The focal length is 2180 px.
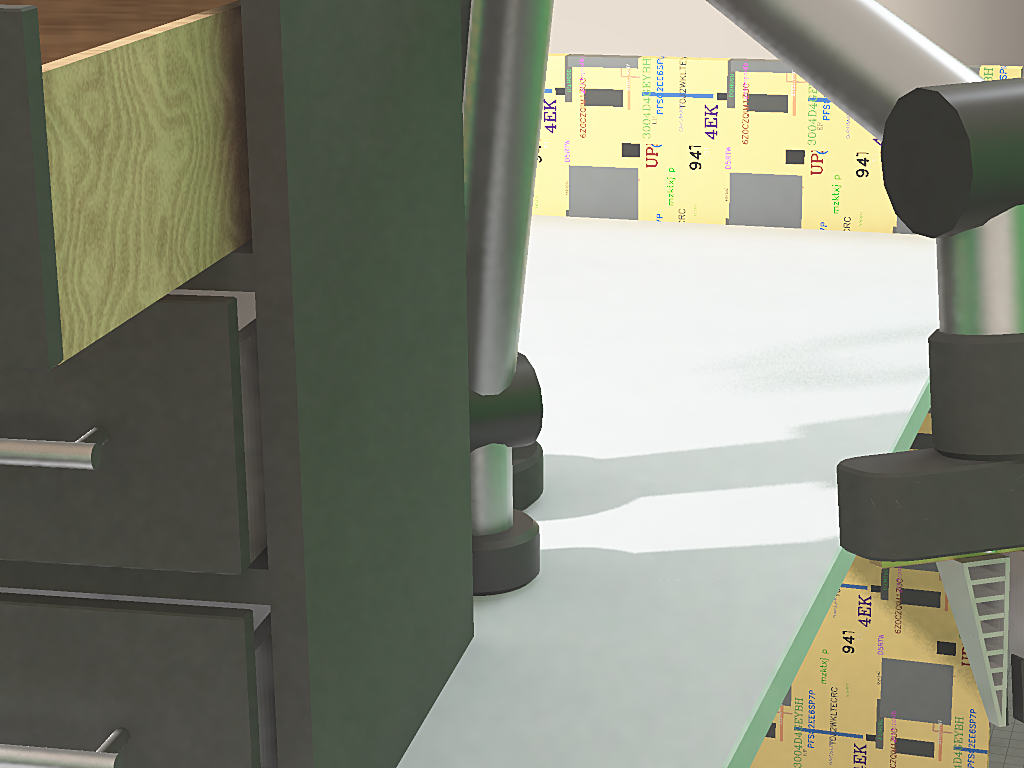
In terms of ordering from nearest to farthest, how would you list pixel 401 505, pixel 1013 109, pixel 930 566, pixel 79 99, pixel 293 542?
pixel 79 99, pixel 1013 109, pixel 293 542, pixel 401 505, pixel 930 566

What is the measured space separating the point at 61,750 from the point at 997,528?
1.349ft

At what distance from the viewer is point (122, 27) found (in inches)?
40.60

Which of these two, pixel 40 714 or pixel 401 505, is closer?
pixel 40 714

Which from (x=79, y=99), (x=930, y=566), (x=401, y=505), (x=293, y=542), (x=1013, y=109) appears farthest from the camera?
(x=930, y=566)

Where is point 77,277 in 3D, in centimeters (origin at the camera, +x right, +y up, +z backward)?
(-15.2, 3.7, -76.2)

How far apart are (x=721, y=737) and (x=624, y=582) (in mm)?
229

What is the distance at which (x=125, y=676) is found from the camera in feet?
3.18

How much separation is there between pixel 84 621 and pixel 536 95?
43.4 cm

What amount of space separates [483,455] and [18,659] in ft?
1.38

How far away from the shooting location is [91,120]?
0.77 m

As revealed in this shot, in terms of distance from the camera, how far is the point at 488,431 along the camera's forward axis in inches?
52.23

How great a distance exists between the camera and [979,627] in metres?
0.89

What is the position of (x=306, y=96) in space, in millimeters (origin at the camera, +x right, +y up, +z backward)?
(-87, 121, -922)

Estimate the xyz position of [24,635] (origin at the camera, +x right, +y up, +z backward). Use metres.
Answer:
(-0.218, -0.112, -0.975)

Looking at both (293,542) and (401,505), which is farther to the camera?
(401,505)

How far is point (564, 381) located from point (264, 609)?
57.6 centimetres

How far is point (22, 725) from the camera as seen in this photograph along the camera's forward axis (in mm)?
988

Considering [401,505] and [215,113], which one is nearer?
[215,113]

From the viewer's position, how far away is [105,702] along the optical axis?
0.97m

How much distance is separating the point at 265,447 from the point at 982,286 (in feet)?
1.01

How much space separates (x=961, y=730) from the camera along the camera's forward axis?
2.47 m

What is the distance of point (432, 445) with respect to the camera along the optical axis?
45.90 inches
